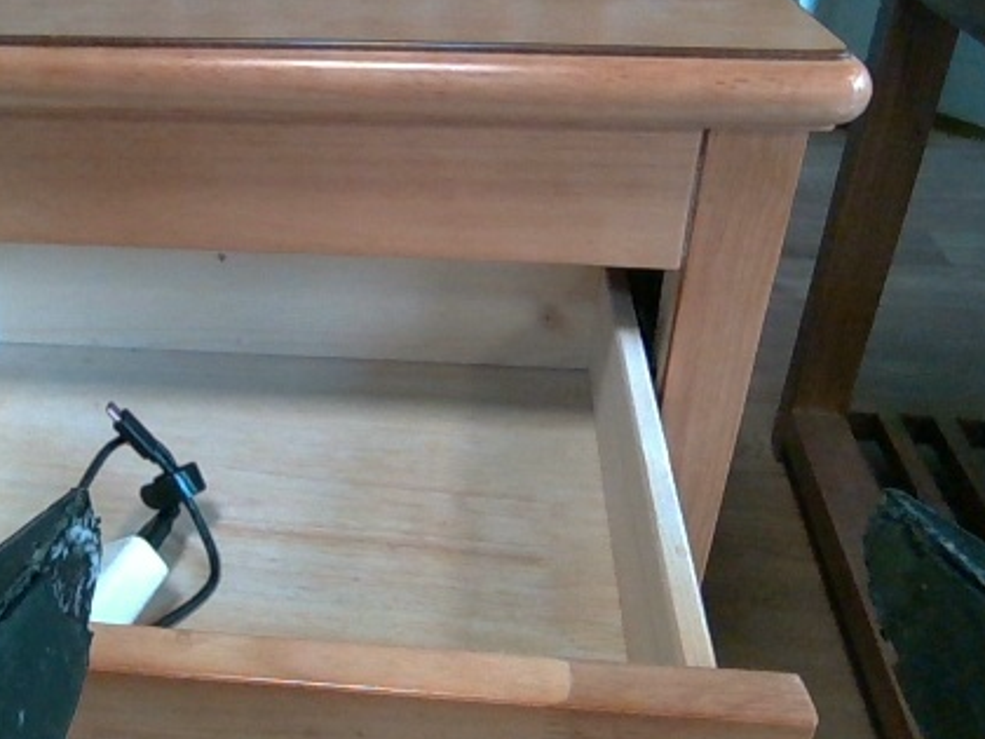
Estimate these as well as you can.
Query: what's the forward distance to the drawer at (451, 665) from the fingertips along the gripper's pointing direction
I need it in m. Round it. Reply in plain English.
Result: The forward offset of the drawer at (451, 665) from the gripper's fingertips along the gripper's pointing direction is 0.07 m.
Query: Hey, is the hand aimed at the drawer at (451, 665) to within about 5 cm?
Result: No.
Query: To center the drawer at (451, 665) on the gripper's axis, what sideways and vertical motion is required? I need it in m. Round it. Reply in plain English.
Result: Aligning the claw with the drawer at (451, 665) in the gripper's frame takes 0.01 m to the right and 0.12 m down.
